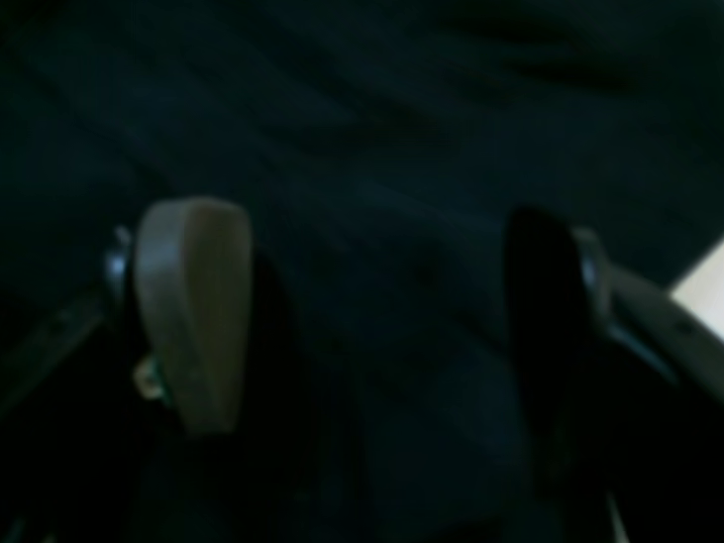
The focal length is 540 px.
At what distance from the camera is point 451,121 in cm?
14.2

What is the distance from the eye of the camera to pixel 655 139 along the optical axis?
0.149m

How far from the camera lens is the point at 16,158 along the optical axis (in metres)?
0.125

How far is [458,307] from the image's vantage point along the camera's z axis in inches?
5.36

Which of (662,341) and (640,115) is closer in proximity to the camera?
(662,341)

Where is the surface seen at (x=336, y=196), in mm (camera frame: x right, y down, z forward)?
(-6, -18, 135)

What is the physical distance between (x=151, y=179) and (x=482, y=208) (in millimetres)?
82

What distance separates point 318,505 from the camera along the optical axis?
0.430 feet

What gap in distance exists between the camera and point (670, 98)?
14.9 centimetres

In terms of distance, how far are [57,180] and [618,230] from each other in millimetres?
141

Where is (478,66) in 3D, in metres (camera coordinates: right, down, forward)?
(0.031, -0.054, 0.144)

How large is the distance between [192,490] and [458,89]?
0.121m

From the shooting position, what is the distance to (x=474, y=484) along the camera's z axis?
0.437ft

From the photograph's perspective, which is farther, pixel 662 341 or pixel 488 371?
pixel 488 371

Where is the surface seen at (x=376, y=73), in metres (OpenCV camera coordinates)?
(0.004, -0.050, 0.140)

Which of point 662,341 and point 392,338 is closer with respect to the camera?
point 662,341

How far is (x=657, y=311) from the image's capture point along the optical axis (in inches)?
2.98

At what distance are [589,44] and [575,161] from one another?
0.101 ft

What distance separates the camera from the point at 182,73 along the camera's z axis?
0.438 feet

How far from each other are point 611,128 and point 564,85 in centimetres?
1.7

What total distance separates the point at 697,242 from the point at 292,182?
11.4 centimetres
